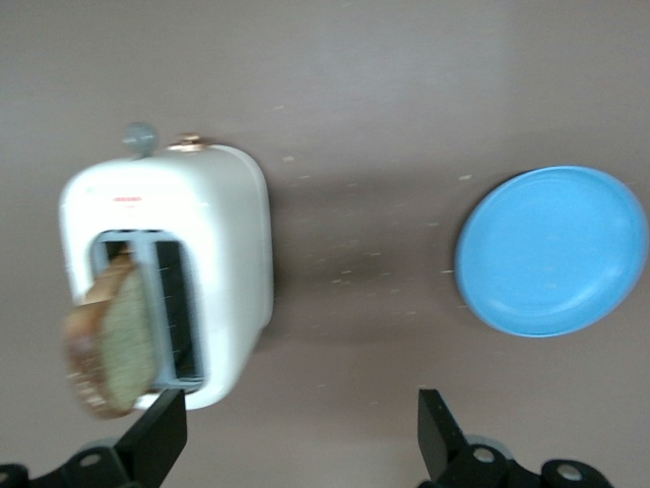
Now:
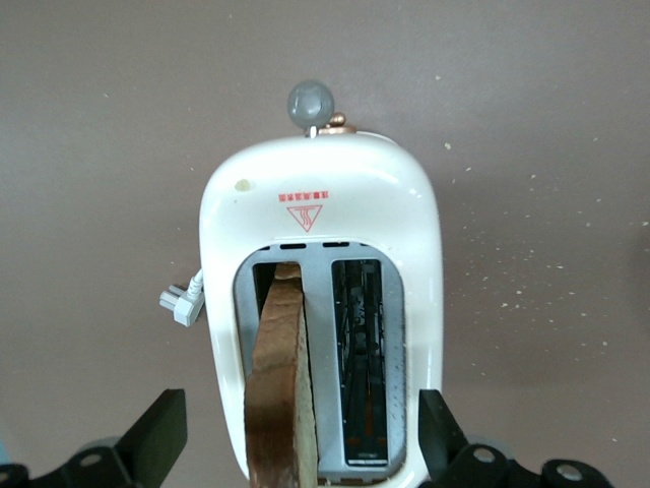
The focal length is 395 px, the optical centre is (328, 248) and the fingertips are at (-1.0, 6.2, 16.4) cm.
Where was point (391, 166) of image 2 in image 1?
[186, 182]
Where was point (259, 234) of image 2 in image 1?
[99, 222]
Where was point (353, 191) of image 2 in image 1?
[159, 197]
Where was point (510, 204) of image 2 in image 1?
[337, 205]
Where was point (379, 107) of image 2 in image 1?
[235, 126]
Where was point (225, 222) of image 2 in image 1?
[77, 213]
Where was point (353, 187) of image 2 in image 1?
[158, 195]
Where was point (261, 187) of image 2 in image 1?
[97, 192]
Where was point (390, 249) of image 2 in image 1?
[185, 236]
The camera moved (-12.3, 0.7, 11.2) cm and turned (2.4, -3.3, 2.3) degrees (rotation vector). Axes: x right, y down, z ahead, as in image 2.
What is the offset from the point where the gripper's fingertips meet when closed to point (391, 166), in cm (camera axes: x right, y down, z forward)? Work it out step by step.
In image 1: (186, 182)
Lens distortion: small
With the camera's turn undone = (186, 182) rotated by (-2.4, 3.3, -2.3) degrees = (210, 205)
Shift in x = 210 − 391 = -181 px
Pixels from centre = 210 − 328 = -118 px
Depth = (focal length × move right − pixels from centre × move ahead) ÷ shift = (395 × (-12.3) − (-118) × 11.2) ÷ (-181) = (-4858.5 − (-1321.6)) ÷ (-181) = -3536.9 ÷ (-181) = 19.5 cm
Right of the camera = (x − centre x) × depth ÷ focal length = (391 − 328) × 19.5 ÷ 395 = 3.1 cm
Down from the camera = (y − centre y) × depth ÷ focal length = (166 − 248) × 19.5 ÷ 395 = -4.0 cm
From the fingertips = (right, down, depth) − fingertips = (3.1, -4.0, 19.5) − (-1.0, 6.2, 16.4) = (4.1, -10.2, 3.1) cm
Between the fingers? no
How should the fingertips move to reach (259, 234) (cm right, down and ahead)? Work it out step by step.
In image 1: (99, 222)
Lens distortion: small
With the camera's turn undone = (99, 222) rotated by (-2.4, 3.3, -2.3) degrees = (128, 248)
Shift in x = 128 − 259 = -131 px
Pixels from centre = 128 − 328 = -200 px
Depth = (focal length × move right − pixels from centre × move ahead) ÷ shift = (395 × (-12.3) − (-200) × 11.2) ÷ (-131) = (-4858.5 − (-2240)) ÷ (-131) = -2618.5 ÷ (-131) = 20.0 cm
Right of the camera = (x − centre x) × depth ÷ focal length = (259 − 328) × 20.0 ÷ 395 = -3.5 cm
Down from the camera = (y − centre y) × depth ÷ focal length = (234 − 248) × 20.0 ÷ 395 = -0.7 cm
From the fingertips = (right, down, depth) − fingertips = (-3.5, -0.7, 20.0) − (-1.0, 6.2, 16.4) = (-2.5, -6.9, 3.6) cm
Between the fingers? no
